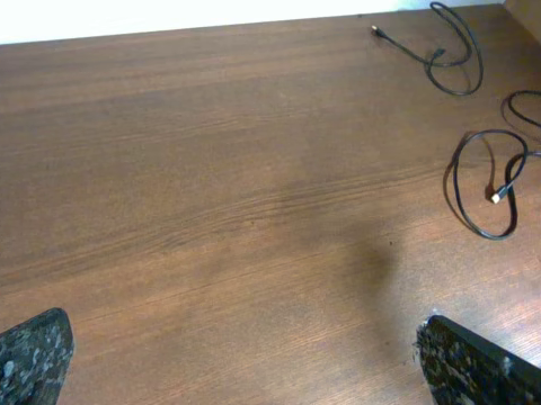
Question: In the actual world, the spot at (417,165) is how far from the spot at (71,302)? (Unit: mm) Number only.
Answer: 556

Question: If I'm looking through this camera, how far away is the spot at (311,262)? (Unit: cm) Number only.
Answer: 50.3

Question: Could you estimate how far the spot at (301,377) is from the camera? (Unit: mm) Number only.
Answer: 430

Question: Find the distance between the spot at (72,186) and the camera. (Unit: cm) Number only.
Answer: 48.2

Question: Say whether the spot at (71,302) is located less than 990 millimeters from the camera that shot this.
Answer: yes

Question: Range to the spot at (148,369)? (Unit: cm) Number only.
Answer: 39.9

